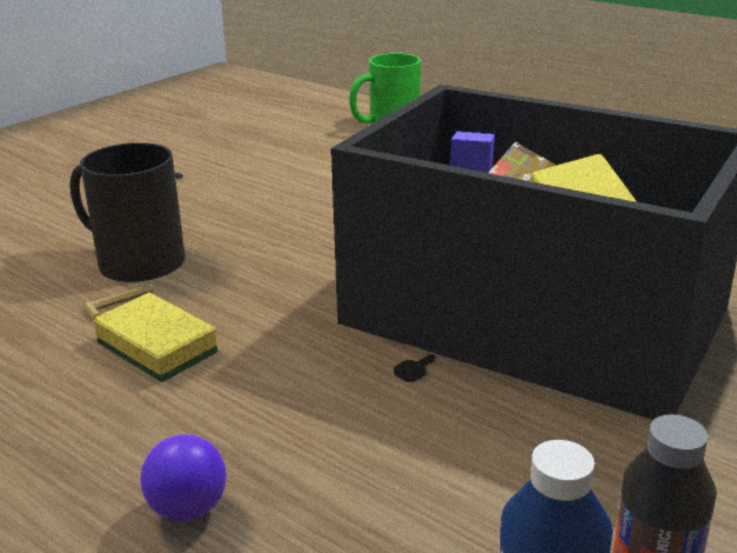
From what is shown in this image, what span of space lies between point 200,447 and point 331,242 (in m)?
0.415

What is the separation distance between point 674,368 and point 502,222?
0.166 metres

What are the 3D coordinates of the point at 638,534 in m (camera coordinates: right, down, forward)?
(0.151, 0.144, 0.514)

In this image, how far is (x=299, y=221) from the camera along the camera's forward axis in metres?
1.027

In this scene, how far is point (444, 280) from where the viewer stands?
0.749 metres

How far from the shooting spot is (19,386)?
2.475 feet

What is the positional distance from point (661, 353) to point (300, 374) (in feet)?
0.944

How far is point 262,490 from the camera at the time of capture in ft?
2.101

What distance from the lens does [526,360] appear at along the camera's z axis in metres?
0.740

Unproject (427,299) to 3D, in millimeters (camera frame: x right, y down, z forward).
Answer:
(50, 20, 767)

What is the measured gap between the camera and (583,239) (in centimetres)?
66.7

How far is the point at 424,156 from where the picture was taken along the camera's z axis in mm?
882

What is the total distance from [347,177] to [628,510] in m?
0.360

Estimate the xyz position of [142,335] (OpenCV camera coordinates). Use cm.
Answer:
(-19.2, 5.0, 77.2)

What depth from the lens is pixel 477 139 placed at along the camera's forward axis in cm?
81.0

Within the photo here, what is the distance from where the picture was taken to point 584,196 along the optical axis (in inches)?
25.82
